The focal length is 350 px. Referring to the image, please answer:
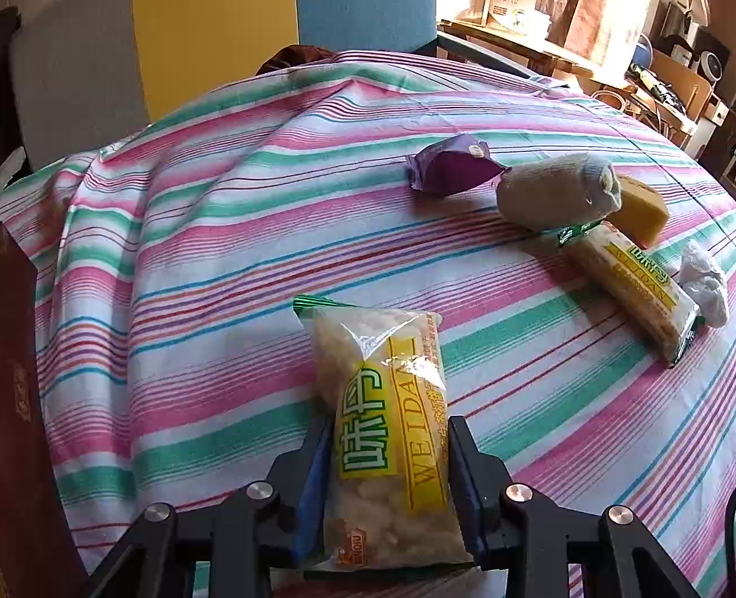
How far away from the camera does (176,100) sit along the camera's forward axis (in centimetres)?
63.7

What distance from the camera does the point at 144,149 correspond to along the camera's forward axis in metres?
0.27

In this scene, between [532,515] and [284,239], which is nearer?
[532,515]

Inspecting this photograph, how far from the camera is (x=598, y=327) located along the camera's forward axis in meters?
0.16

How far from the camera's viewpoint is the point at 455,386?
0.14m

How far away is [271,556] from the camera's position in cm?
5.8

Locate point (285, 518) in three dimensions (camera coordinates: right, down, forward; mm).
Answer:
(-19, 49, 66)

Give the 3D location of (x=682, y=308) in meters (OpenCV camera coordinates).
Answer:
(0.192, -0.001, 0.149)

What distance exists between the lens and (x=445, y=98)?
13.68 inches

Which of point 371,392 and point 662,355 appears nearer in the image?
point 371,392

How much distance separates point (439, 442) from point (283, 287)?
10.5 cm

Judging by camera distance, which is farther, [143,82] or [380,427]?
[143,82]

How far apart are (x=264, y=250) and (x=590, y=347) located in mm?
179

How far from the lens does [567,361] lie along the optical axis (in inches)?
5.82

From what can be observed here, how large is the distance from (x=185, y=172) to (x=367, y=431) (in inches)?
9.51

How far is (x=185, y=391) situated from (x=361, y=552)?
94 mm

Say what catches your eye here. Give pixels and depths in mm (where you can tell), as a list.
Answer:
- yellow label (380, 372): 105 mm
- purple wrapped packet (455, 166): 207 mm
- striped tablecloth (190, 255): 170 mm
- dark brown box (8, 391)
- sock (557, 192): 170 mm

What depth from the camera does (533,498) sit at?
0.215 ft
